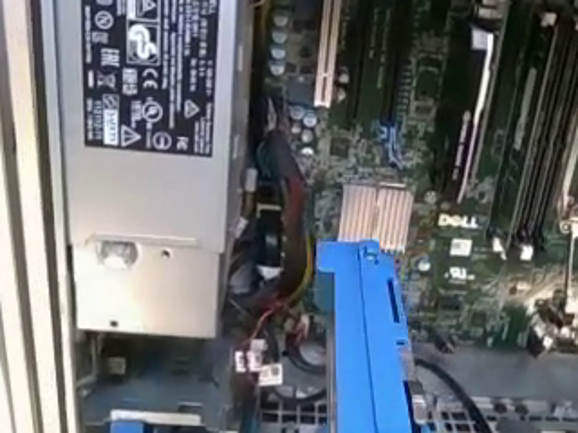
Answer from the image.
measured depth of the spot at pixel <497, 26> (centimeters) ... 35.4
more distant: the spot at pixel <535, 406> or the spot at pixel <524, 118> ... spot at pixel <535, 406>
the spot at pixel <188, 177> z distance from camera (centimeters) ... 29.9
